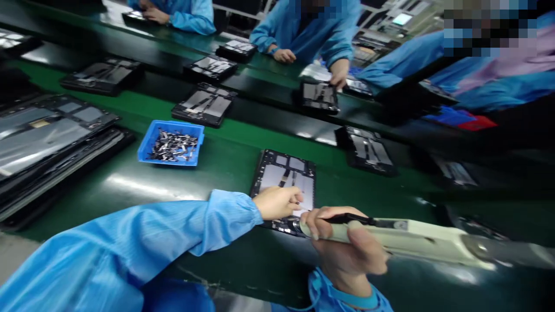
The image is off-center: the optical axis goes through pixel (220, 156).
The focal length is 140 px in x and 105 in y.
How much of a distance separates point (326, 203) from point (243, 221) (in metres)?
0.28

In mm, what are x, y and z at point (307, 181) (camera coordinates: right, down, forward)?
(221, 85, 349)

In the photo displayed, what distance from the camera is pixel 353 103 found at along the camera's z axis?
2.487ft

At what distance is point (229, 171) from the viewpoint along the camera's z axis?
0.35 m

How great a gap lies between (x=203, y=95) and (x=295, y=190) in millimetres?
478

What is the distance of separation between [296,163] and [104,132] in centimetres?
46.7

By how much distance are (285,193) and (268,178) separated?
80 millimetres

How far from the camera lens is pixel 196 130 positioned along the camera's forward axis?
0.35 m

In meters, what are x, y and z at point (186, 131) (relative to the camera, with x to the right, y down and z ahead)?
(-0.089, -0.086, 0.358)

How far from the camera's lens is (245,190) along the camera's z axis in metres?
0.33

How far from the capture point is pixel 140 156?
28.5 cm

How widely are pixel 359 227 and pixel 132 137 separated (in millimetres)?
430

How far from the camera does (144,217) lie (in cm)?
19.3

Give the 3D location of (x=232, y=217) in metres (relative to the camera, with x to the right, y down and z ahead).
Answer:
(0.018, 0.125, 0.210)

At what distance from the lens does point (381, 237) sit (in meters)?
0.13

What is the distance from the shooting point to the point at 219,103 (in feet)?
1.55

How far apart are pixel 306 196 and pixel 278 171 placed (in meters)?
0.10

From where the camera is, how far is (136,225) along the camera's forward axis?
184 millimetres
